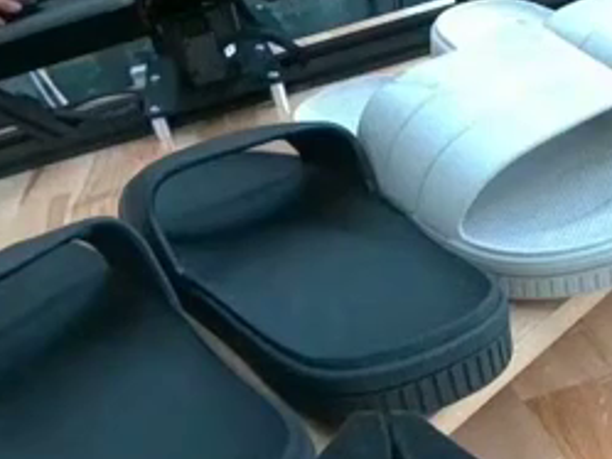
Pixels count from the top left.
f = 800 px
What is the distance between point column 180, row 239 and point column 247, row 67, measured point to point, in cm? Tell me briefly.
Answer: About 42.2 cm.
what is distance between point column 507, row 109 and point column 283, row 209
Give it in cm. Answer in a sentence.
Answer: It's about 10.0 cm.
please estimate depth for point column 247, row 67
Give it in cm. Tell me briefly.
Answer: 73.0 cm.
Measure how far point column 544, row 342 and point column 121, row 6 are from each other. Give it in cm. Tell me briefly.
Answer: 91.8 cm or so.
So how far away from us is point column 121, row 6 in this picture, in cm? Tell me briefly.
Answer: 107.3 cm.
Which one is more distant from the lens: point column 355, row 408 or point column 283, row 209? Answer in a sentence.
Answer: I'd go with point column 283, row 209.
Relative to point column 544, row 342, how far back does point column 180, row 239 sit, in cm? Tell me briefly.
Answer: Estimated 5.3 cm.
